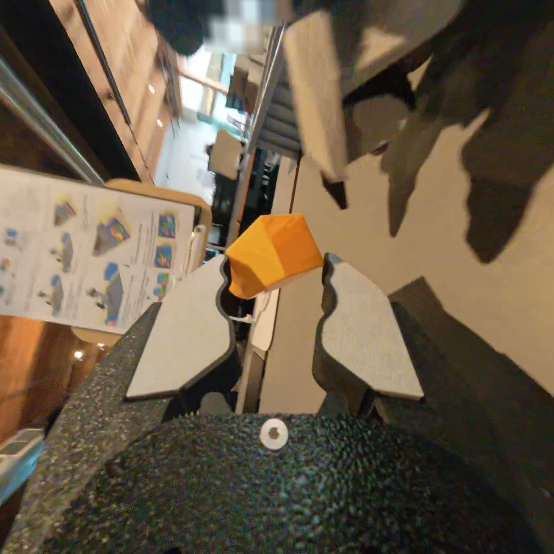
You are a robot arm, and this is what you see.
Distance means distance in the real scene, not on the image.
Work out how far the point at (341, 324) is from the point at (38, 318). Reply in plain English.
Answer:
The estimated distance from the point at (38, 318) to the point at (341, 324) is 25.0 inches.
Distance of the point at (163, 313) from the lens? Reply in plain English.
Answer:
The distance between the camera and the point at (163, 313) comes out to 3.4 inches.
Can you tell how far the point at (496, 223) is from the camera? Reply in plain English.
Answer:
The estimated depth of the point at (496, 223) from the camera is 4.4 inches.
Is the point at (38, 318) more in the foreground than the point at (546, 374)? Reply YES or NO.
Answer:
NO.
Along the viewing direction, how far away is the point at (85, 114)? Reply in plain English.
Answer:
The point at (85, 114) has a depth from the camera of 110.4 inches.
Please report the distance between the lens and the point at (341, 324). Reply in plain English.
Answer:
The distance between the lens and the point at (341, 324) is 3.2 inches.
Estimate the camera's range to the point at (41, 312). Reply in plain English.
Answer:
Judging by eye, the point at (41, 312) is 18.4 inches from the camera.
